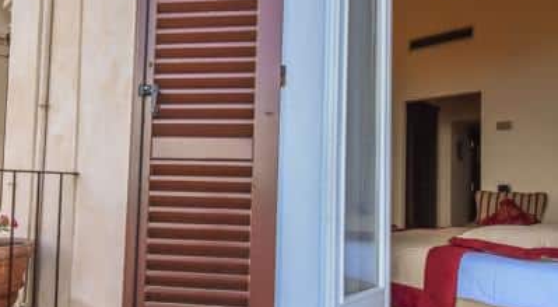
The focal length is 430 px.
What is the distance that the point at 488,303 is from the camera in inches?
93.3

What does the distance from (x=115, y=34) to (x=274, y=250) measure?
1337 millimetres

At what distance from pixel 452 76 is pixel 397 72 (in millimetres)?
732

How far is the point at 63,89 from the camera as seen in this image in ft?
7.51

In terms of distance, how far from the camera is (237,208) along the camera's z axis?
1457mm

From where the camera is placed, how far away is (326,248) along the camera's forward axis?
1598 mm

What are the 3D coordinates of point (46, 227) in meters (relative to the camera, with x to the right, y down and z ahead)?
(-1.37, 0.44, 2.25)

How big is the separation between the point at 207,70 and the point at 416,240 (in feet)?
6.32

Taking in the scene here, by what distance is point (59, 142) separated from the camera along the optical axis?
2.28 meters

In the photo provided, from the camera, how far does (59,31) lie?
2.39 m

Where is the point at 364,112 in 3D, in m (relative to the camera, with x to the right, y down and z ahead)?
(0.32, -0.17, 1.97)

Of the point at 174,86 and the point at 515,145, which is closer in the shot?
the point at 174,86

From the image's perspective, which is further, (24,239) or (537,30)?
(537,30)

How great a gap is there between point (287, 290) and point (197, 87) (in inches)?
30.0

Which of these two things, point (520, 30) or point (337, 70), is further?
point (520, 30)

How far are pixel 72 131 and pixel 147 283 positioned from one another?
1.20 m

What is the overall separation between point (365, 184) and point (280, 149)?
602 mm

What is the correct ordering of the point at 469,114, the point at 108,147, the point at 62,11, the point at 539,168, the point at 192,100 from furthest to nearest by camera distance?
1. the point at 469,114
2. the point at 539,168
3. the point at 62,11
4. the point at 108,147
5. the point at 192,100

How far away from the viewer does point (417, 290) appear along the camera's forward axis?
2.58 metres

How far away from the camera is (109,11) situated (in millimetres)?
2061

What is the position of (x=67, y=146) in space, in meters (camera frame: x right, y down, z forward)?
(-1.21, -0.04, 2.22)

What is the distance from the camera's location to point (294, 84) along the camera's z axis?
1.56 meters

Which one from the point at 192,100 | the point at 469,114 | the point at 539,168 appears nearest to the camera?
the point at 192,100
